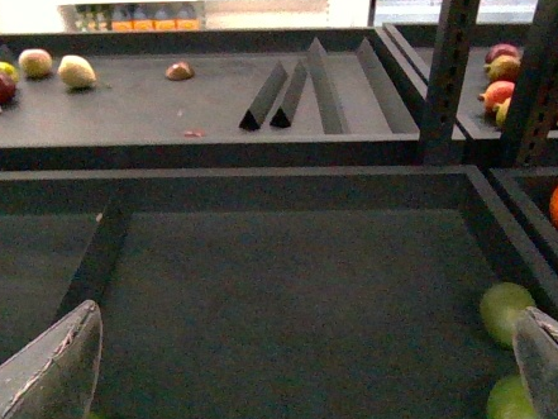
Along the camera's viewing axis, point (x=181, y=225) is 80.9 centimetres out.
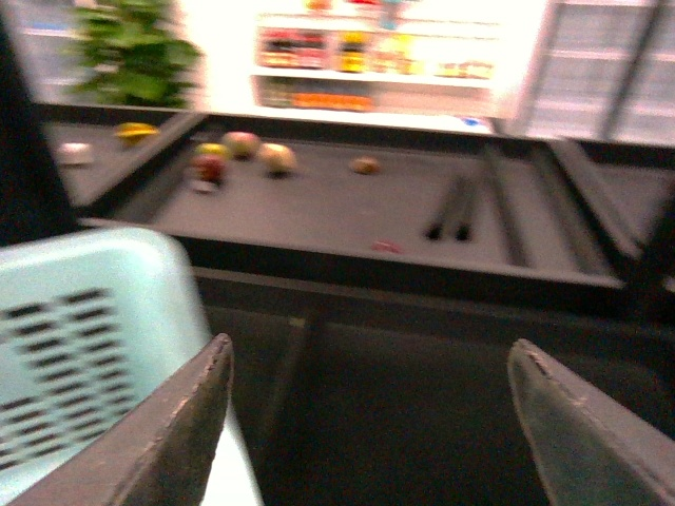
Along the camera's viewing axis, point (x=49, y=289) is 25.7 centimetres out.
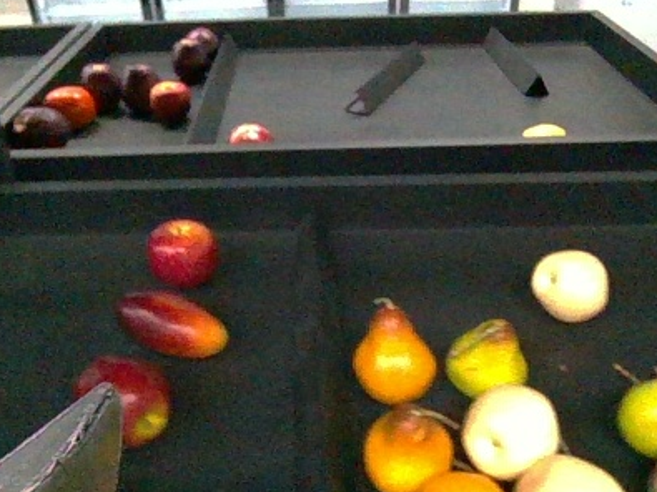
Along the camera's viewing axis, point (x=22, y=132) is 113.0 centimetres out.
